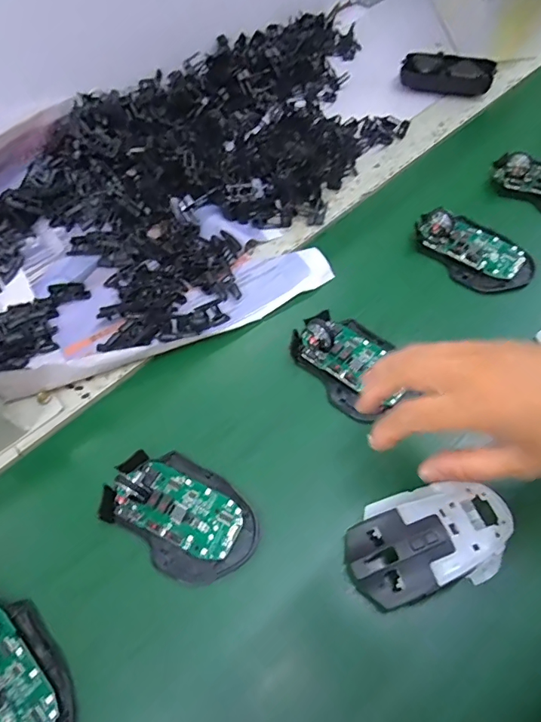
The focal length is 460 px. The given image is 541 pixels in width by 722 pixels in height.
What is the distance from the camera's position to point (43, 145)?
1.688 feet

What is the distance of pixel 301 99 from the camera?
0.58 m

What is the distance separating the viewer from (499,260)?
1.405 feet

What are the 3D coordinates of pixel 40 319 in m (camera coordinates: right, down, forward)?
(-0.211, -0.037, 0.423)

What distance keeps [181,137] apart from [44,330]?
0.27m

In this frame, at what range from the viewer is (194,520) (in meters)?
0.32

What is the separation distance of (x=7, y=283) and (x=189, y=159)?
8.78 inches

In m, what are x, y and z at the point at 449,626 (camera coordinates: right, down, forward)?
(0.136, 0.203, 0.339)

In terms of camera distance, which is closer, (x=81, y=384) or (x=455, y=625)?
(x=455, y=625)

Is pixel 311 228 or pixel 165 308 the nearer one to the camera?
pixel 165 308

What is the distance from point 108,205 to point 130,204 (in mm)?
35

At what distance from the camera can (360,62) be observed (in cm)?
62.4

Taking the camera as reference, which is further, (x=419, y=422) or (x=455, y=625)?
(x=455, y=625)

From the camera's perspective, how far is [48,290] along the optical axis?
44.7 centimetres

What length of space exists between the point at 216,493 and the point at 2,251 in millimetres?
340

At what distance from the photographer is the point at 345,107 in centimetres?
57.7

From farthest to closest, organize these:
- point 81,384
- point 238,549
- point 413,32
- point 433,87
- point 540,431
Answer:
point 413,32 > point 433,87 > point 81,384 > point 238,549 > point 540,431

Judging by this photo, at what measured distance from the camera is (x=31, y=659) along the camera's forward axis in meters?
0.29

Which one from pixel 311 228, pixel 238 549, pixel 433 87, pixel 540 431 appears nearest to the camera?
pixel 540 431

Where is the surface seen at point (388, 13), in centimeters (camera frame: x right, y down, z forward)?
(17.5, -51.4, 69.6)

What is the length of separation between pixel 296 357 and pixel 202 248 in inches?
6.06

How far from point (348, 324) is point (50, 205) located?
0.35 metres

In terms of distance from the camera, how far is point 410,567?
0.916 feet
